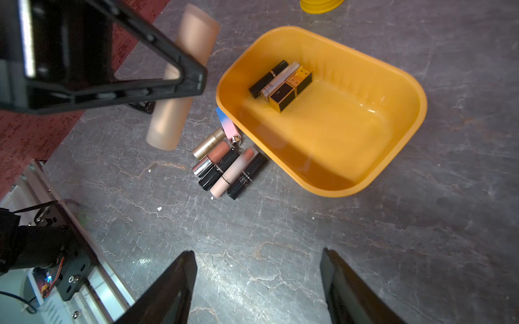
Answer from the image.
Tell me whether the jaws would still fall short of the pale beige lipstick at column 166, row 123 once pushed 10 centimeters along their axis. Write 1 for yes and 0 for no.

0

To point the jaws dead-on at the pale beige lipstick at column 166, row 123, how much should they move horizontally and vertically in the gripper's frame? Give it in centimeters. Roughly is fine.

6 centimeters to the left, then 5 centimeters up.

